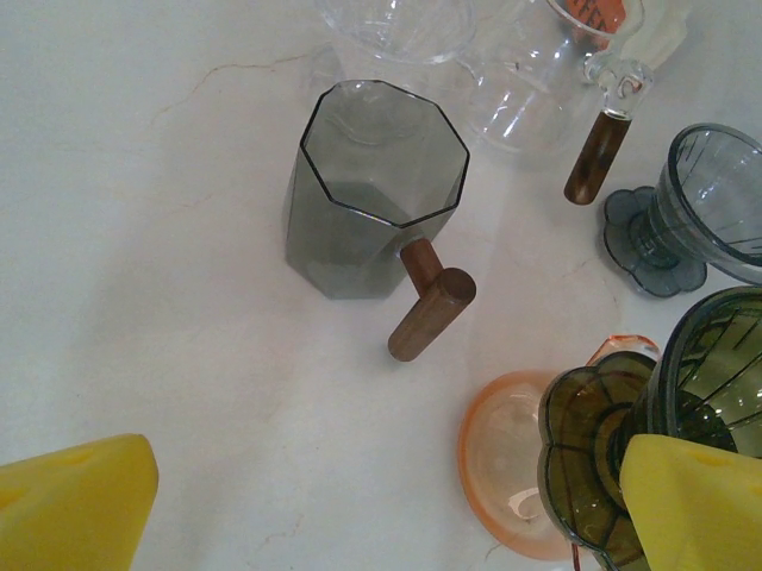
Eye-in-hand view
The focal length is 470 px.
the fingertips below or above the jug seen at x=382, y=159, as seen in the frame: below
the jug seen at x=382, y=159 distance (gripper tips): 0.209 m
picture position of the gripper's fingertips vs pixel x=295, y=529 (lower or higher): higher
